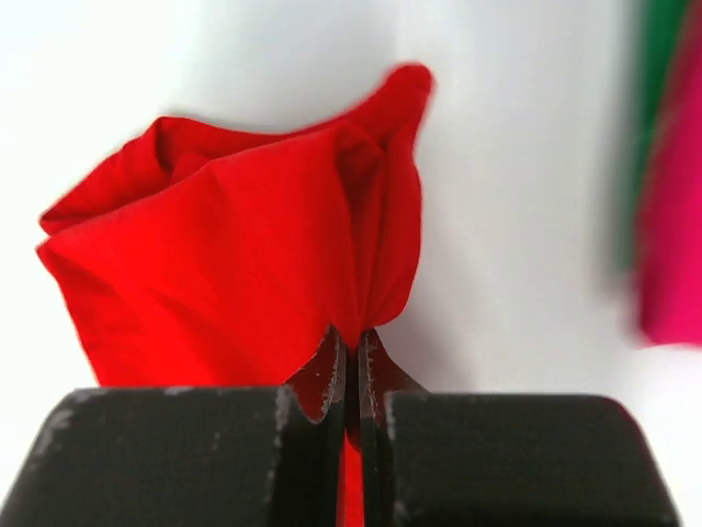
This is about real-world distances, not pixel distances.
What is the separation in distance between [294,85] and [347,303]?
120 mm

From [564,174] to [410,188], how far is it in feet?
0.253

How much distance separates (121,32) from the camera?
0.721 feet

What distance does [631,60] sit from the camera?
0.190 metres

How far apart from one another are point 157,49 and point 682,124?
24.4cm

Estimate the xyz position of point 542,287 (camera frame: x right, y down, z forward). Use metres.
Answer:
(0.096, 0.011, 0.221)

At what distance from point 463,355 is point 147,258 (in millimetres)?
170

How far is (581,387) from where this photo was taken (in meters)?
0.230

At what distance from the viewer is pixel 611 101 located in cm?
19.7

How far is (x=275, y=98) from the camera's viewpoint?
0.218 m

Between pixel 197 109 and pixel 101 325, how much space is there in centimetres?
13.4

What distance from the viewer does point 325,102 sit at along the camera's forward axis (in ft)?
0.705

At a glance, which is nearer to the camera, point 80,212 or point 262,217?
point 262,217

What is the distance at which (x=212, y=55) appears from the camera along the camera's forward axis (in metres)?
0.217

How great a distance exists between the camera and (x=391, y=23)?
203 millimetres

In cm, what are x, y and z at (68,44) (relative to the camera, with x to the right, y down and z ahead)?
(-15.2, -11.8, 22.5)

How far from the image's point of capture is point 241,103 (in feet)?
0.723

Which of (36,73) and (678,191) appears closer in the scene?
(678,191)

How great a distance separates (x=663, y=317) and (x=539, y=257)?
2.35 inches

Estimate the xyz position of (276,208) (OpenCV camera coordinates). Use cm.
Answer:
(-3.3, -2.5, 18.1)
